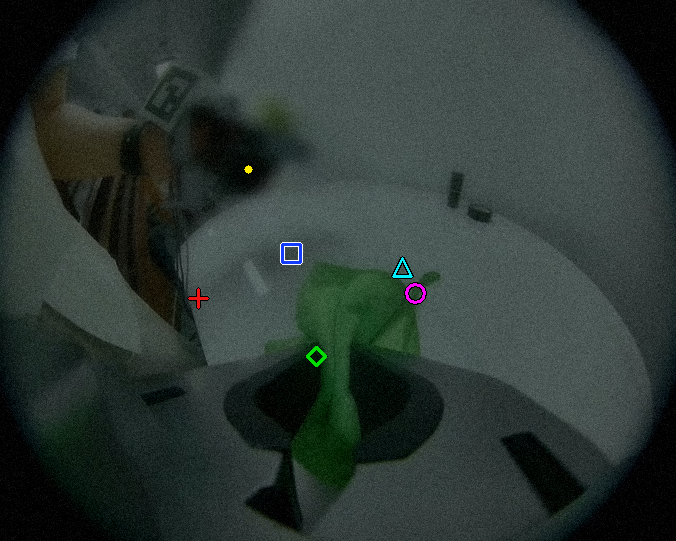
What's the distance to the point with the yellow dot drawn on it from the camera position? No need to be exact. 17 centimeters
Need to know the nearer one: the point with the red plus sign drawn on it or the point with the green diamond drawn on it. the point with the green diamond drawn on it
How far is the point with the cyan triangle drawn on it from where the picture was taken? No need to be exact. 19 centimeters
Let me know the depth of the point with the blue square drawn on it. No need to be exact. 25 centimeters
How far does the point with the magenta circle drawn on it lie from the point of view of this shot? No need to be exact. 16 centimeters
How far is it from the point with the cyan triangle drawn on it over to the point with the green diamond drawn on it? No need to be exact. 14 centimeters
